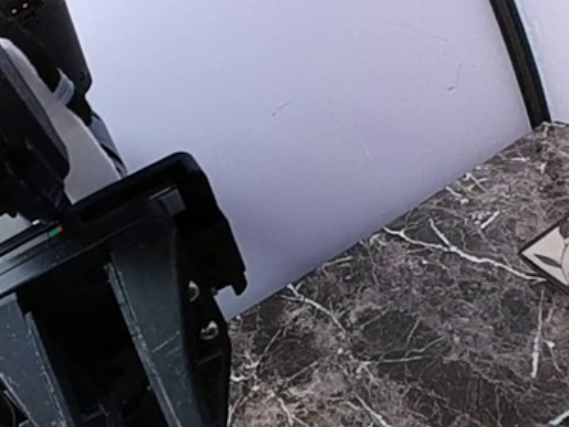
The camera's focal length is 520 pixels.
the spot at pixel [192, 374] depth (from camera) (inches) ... 4.9
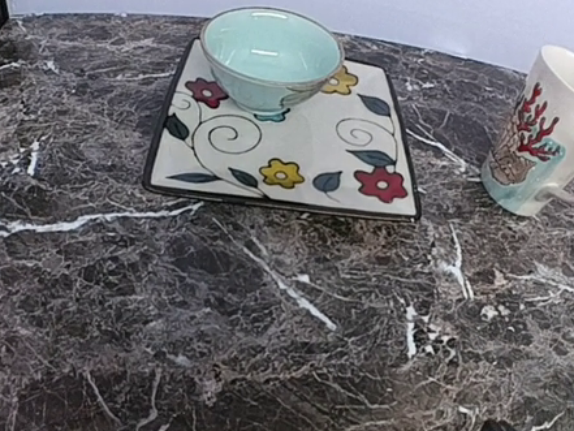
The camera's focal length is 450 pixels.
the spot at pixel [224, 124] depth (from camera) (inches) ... 14.5
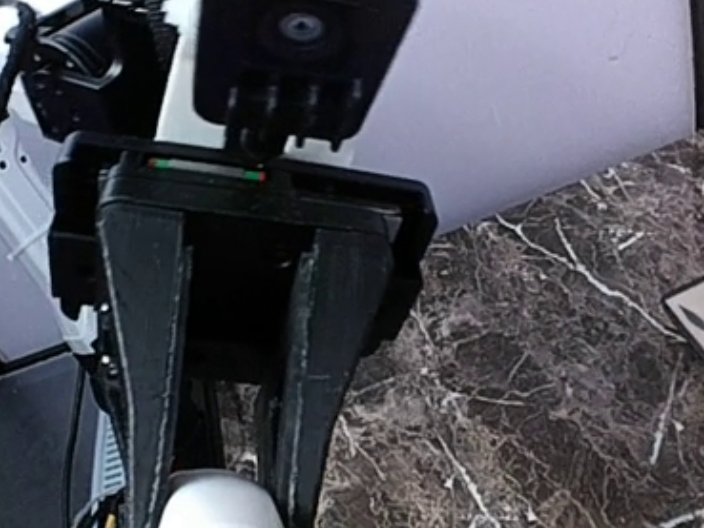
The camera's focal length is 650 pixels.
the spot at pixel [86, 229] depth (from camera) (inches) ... 6.3
